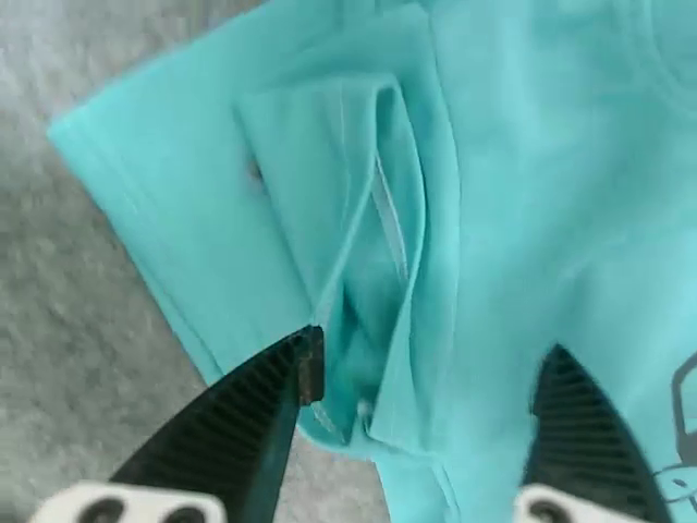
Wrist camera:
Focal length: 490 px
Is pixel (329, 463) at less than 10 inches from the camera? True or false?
true
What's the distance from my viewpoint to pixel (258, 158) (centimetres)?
14.1
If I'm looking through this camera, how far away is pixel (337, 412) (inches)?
6.0
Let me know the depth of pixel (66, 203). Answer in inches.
6.0
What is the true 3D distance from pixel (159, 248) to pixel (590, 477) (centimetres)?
13.4
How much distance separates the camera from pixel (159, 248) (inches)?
6.2
